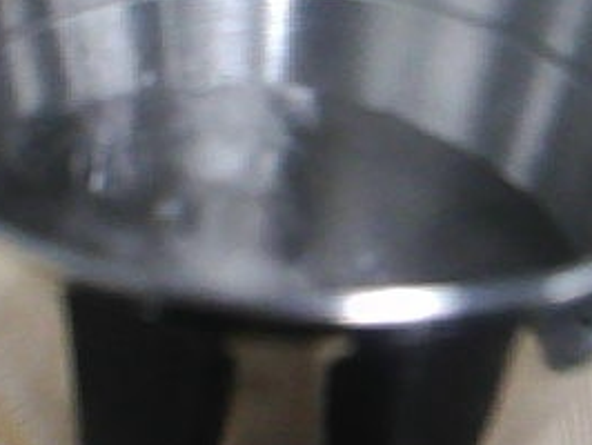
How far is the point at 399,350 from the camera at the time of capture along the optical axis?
5.6 cm

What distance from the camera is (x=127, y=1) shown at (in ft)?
0.342

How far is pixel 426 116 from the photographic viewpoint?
11.1 cm

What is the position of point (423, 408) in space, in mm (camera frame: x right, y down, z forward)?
(7, 10, 61)

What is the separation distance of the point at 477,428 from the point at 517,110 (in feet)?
0.154

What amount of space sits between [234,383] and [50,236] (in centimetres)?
4.7

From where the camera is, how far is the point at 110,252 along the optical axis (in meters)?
0.102

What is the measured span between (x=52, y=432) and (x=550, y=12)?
5.9cm

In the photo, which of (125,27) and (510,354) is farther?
(125,27)

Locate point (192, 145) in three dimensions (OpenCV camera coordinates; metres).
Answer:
(-0.010, -0.008, 0.109)

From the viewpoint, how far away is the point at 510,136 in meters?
0.107

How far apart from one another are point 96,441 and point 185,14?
0.054 m

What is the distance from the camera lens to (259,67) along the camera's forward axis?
111mm

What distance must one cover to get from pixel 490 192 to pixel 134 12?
39 millimetres

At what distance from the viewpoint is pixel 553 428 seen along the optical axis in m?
0.231

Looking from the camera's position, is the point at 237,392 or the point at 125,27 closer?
the point at 237,392

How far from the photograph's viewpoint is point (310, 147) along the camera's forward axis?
4.39 inches

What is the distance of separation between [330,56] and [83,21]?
2.5cm

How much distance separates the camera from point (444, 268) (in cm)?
10.6

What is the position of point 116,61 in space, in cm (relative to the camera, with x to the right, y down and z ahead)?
(-1.7, -1.6, 10.6)
